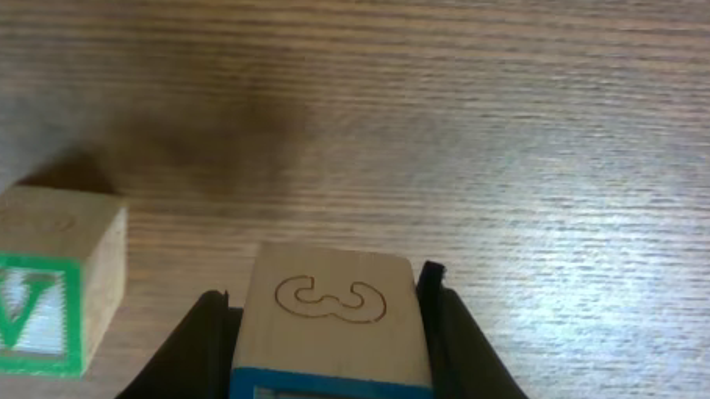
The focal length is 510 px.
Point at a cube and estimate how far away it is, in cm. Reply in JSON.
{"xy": [25, 276], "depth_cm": 10.2}
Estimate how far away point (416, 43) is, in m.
0.121
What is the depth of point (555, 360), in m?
0.151
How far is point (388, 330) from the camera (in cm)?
8.0
